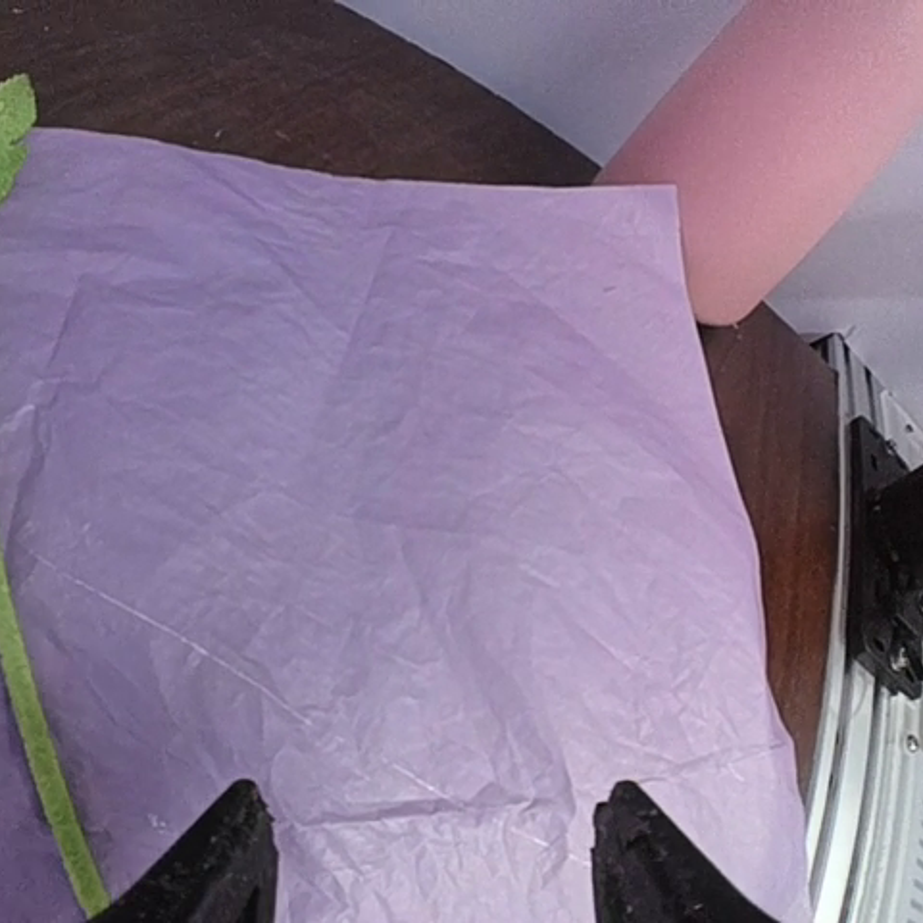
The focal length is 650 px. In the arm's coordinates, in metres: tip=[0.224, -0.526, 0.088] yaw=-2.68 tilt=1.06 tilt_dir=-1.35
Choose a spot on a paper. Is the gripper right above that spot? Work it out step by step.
Paper: pixel (379, 539)
Going straight down, the gripper lands at: (325, 829)
Gap right in the image ≈ 0.011 m
Gap up in the image ≈ 0.086 m
Image right, in the arm's axes = (cos(yaw), sin(yaw)) = (cos(-2.68), sin(-2.68)) = (-0.895, -0.445)
Image up, in the arm's axes = (-sin(yaw), cos(yaw)) = (0.445, -0.895)
Move = gap right × image right + gap up × image up = 0.011 × (-0.895, -0.445) + 0.086 × (0.445, -0.895) = (0.028, -0.082) m
Target = tip + move = (0.224, -0.526) + (0.028, -0.082) = (0.252, -0.608) m
Length of the move = √(0.028² + (-0.082)²) = 0.087 m
Lined up (within 0.02 m)? 0.087 ≥ 0.02, so no
